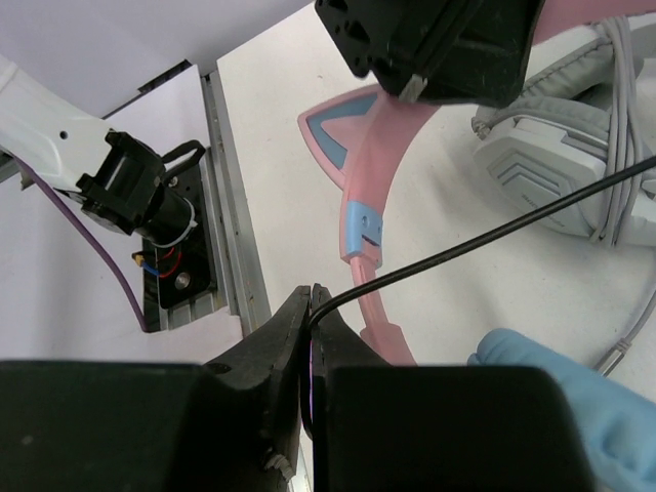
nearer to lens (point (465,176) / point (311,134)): point (311,134)
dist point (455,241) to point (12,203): 73.8 cm
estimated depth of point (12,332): 54.0 cm
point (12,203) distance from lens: 68.4 cm
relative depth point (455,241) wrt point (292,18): -23.0 cm
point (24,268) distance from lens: 59.2 cm
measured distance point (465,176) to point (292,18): 38.6 cm
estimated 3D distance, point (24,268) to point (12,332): 10.3 cm
